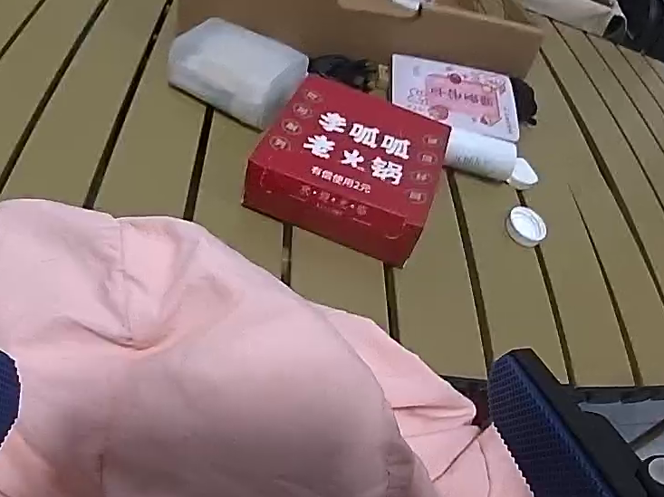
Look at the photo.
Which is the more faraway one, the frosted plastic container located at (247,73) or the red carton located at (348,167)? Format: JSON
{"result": "frosted plastic container"}
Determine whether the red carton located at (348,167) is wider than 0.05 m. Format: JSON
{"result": true}
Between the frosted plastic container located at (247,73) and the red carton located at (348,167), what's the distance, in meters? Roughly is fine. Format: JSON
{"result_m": 0.10}
